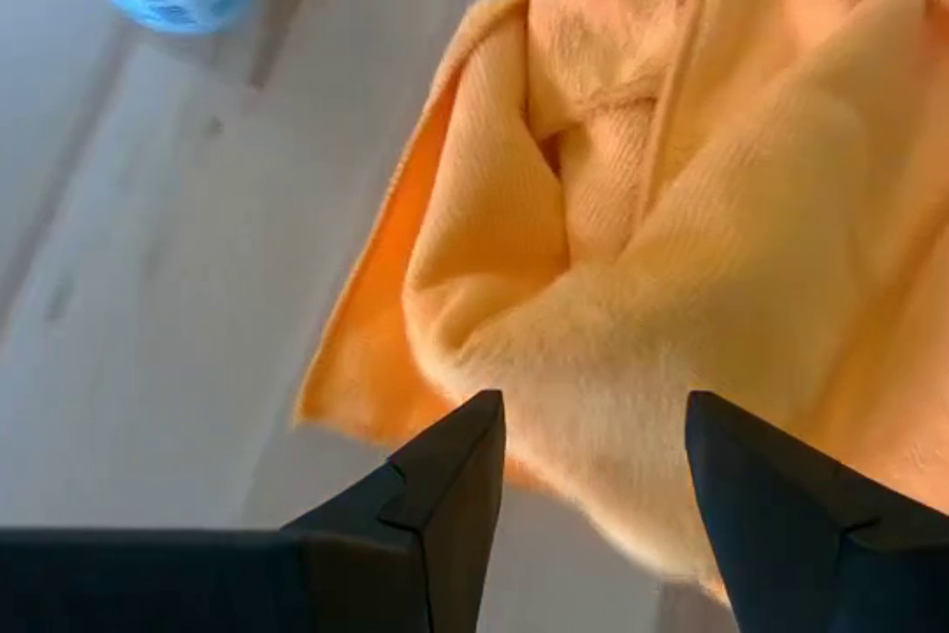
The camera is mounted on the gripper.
Measured in the wrist cam image, the orange microfiber towel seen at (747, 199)'s vertical distance from the end effector's aim line is 36 millimetres up.
Looking down the gripper's axis, the fingertips are behind the orange microfiber towel by 43 millimetres.
The off-center distance of the orange microfiber towel from the gripper centerline is 37 millimetres to the right.
